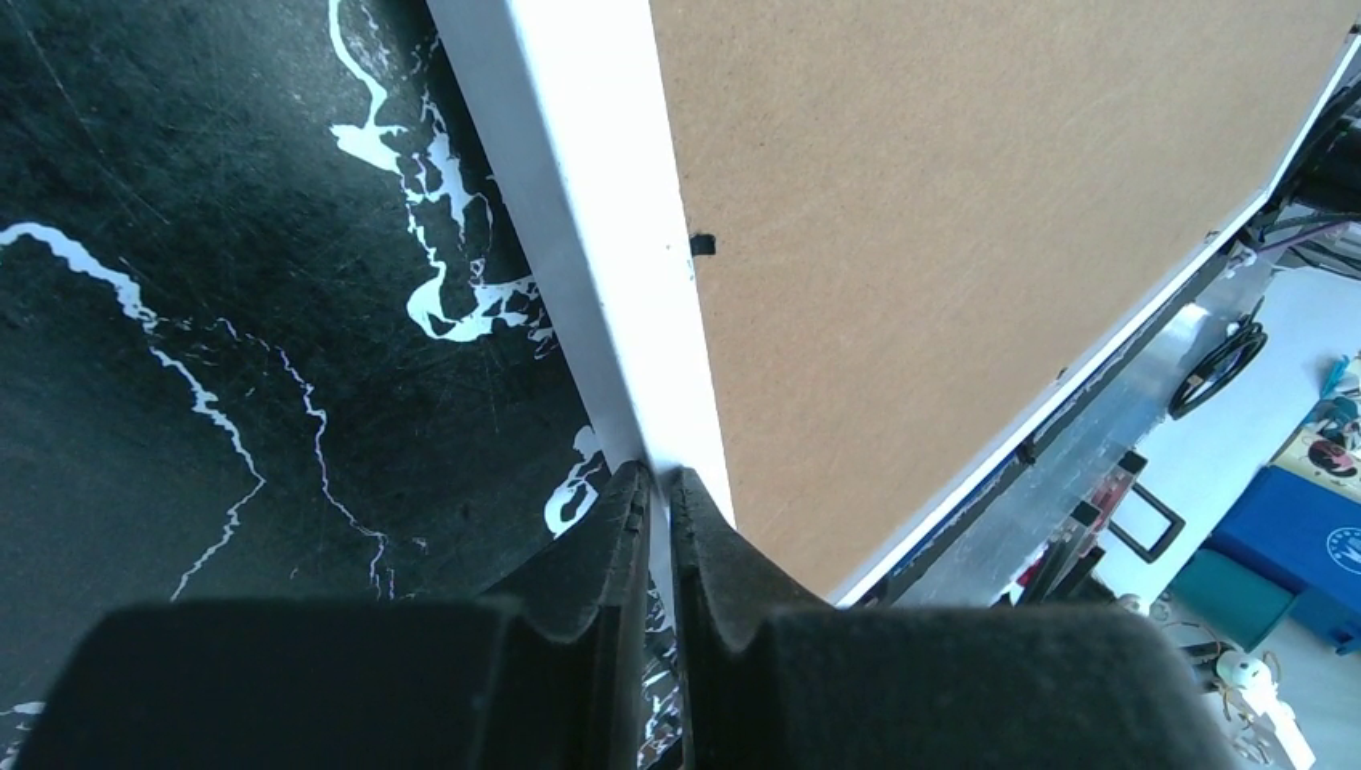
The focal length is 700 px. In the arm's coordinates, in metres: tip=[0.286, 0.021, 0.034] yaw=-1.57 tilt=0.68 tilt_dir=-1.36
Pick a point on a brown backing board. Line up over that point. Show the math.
Brown backing board: at (966, 161)
Where the gripper would land: (612, 430)
Offset right in the picture ≈ 0.092 m
Offset up in the picture ≈ 0.045 m
Picture right, in the arm's axes = (cos(yaw), sin(yaw)) = (cos(-1.57), sin(-1.57)) = (0.001, -1.000)
Picture up, in the arm's axes = (-sin(yaw), cos(yaw)) = (1.000, 0.001)
Move = offset right × picture right + offset up × picture up = 0.092 × (0.001, -1.000) + 0.045 × (1.000, 0.001) = (0.045, -0.092) m
New position = tip + move = (0.286, 0.021) + (0.045, -0.092) = (0.331, -0.071) m
Distance to move = √(0.045² + (-0.092)²) = 0.102 m
Lined up to begin with (within 0.02 m)? 0.102 ≥ 0.02, so no
